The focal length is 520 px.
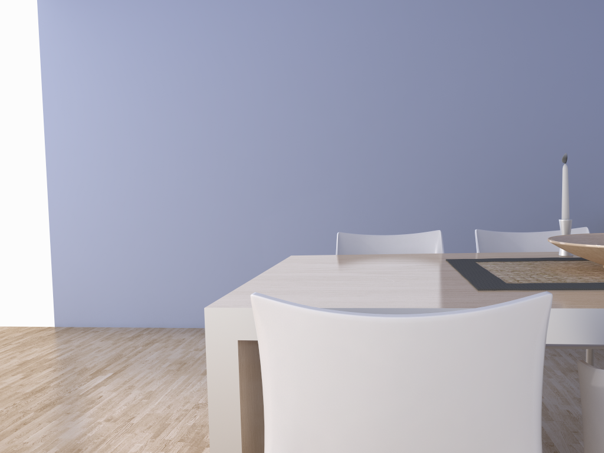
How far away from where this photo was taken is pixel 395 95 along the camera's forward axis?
363 cm

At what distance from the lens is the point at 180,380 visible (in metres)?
2.78

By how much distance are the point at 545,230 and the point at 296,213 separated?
1.70 meters

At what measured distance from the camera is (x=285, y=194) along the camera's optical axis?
3788 millimetres

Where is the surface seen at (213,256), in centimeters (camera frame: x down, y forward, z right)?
(23, 390, -66)

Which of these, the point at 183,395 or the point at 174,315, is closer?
the point at 183,395

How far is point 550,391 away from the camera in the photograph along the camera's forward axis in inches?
97.1

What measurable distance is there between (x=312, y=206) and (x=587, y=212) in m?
1.85

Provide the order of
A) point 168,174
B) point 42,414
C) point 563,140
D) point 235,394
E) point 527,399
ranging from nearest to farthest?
point 527,399 < point 235,394 < point 42,414 < point 563,140 < point 168,174

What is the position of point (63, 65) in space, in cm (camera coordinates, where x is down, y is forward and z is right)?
(-123, 401, -183)

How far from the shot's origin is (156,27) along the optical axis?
152 inches

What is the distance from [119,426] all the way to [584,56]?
11.5ft

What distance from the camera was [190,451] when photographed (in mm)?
1975

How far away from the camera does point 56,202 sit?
4.08 m

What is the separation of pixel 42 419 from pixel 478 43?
11.0 feet

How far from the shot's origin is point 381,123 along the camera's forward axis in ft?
12.0

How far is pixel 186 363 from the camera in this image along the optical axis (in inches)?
121

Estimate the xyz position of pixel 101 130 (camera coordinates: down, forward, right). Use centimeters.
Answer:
(-73, 399, -153)

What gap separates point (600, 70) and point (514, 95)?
0.55m

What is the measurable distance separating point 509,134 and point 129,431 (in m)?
2.91

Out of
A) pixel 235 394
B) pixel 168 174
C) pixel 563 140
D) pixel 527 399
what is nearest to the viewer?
pixel 527 399

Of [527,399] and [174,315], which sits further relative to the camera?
[174,315]

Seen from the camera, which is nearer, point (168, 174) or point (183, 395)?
point (183, 395)
